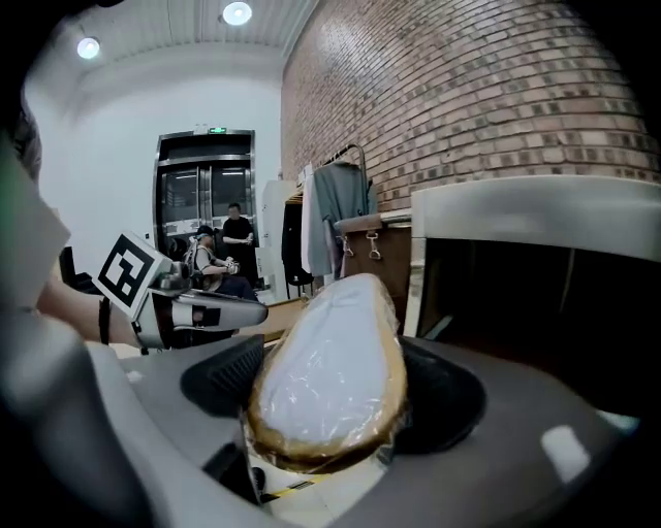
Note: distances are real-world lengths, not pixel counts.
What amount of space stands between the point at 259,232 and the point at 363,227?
286.9 cm

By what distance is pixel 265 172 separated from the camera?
2.732 metres

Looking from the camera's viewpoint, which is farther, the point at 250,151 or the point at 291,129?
the point at 250,151

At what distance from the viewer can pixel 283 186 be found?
2.044 meters

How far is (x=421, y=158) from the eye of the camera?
62.2 cm

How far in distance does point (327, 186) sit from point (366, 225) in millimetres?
473

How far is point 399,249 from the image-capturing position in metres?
0.298

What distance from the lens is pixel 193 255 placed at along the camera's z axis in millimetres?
1384

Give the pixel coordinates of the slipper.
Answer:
(331, 377)

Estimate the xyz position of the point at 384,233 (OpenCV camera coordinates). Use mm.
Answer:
(123, -60, 317)

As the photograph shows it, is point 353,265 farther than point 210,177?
No

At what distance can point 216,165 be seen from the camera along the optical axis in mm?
2389

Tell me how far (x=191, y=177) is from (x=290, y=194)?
2.151 metres

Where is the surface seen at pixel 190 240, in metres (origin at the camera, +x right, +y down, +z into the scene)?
(-1.568, -0.239, 1.441)

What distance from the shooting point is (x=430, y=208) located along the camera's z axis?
21.0 centimetres

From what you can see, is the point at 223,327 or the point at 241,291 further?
the point at 241,291

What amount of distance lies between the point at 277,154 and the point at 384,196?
9.762 ft

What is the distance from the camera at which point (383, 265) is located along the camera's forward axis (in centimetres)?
34.3
